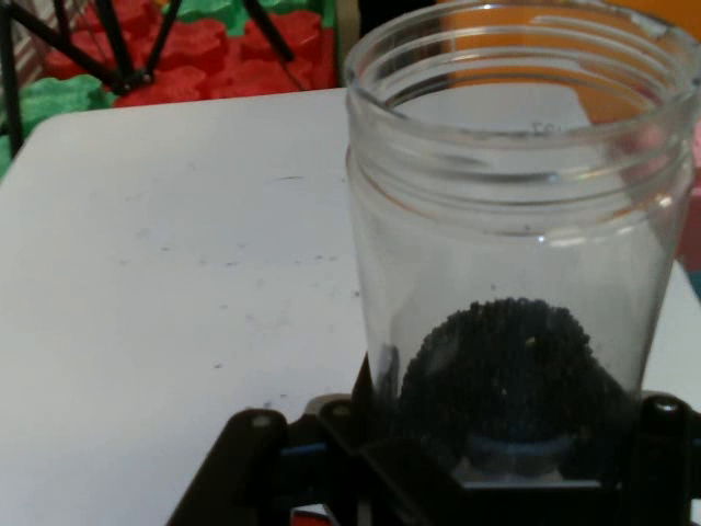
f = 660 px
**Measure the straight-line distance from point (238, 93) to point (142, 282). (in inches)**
16 inches

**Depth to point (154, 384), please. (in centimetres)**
46 centimetres

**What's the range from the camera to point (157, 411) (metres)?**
0.44 metres

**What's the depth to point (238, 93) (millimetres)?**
878 millimetres

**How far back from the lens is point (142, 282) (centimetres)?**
54 centimetres

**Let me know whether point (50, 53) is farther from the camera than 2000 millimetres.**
nope

